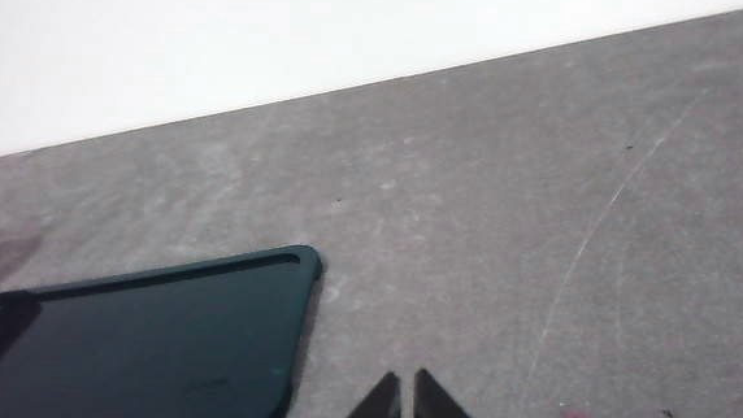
The distance separating the dark tray at (135, 361) from the fingertips is 269mm.
